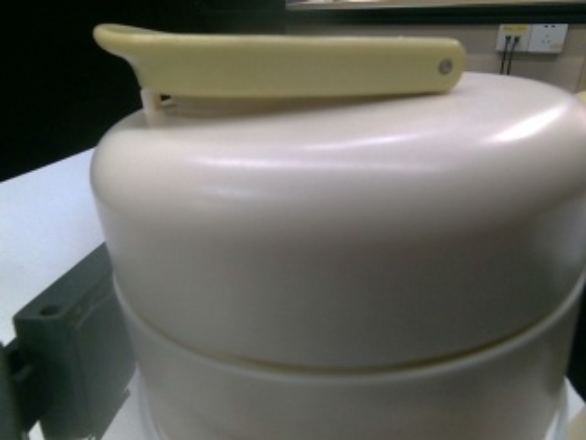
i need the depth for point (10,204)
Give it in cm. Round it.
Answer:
34cm
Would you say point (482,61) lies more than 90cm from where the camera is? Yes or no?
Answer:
yes
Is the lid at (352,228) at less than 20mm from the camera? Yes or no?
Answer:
no
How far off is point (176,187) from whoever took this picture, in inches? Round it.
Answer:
2in
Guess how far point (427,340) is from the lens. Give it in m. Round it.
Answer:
0.05m
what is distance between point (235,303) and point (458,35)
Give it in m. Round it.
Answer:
1.41m
